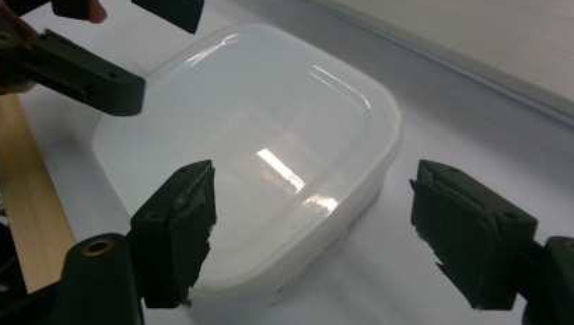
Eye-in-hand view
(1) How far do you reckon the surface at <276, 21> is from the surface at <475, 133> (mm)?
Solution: 191 mm
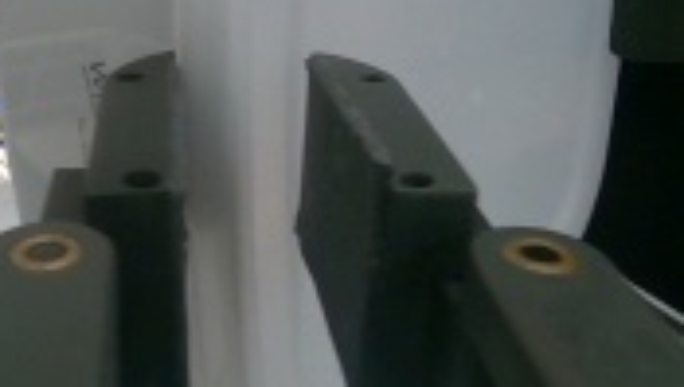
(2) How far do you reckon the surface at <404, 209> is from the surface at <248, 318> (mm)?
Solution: 55 mm
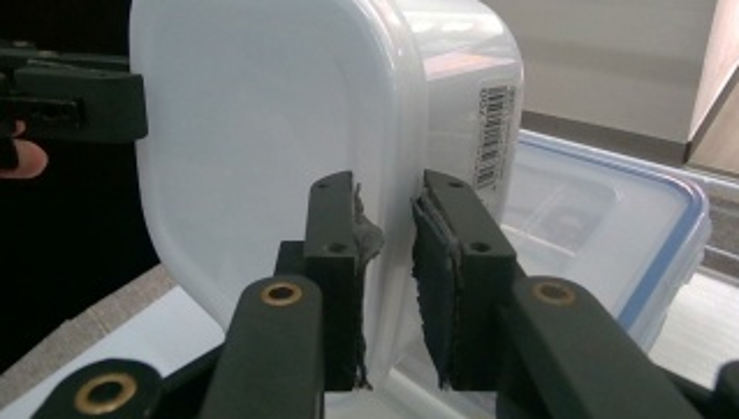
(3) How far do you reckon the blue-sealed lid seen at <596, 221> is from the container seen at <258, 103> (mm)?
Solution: 149 mm
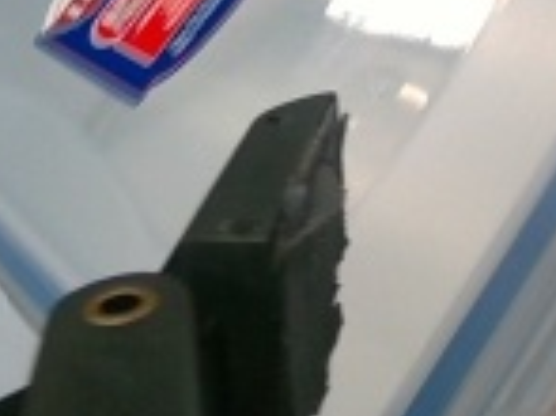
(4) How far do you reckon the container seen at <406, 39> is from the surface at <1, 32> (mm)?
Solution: 118 mm
